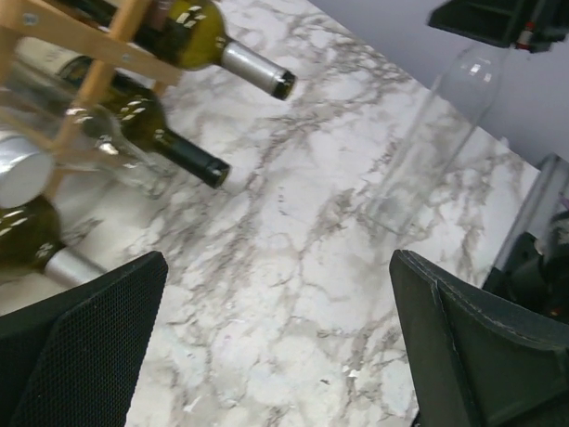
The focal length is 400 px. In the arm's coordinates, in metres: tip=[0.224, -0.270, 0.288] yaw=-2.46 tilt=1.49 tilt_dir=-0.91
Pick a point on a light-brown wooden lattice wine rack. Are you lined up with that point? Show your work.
Light-brown wooden lattice wine rack: at (23, 14)
Where the gripper would land if it went straight down: (208, 395)
Error right in the image ~ -0.149 m
Error up in the image ~ 0.157 m
Image right, in the arm's axes = (cos(yaw), sin(yaw)) = (cos(-2.46), sin(-2.46)) = (-0.777, -0.630)
Image up, in the arm's axes = (-sin(yaw), cos(yaw)) = (0.630, -0.777)
Move = error right * image right + error up * image up = -0.149 * (-0.777, -0.630) + 0.157 * (0.630, -0.777) = (0.215, -0.028) m
Goal = tip + move = (0.224, -0.270) + (0.215, -0.028) = (0.439, -0.298) m
Length of the move = sqrt(0.215**2 + (-0.028)**2) = 0.217 m
Lined up (within 0.02 m)? 0.217 >= 0.02, so no
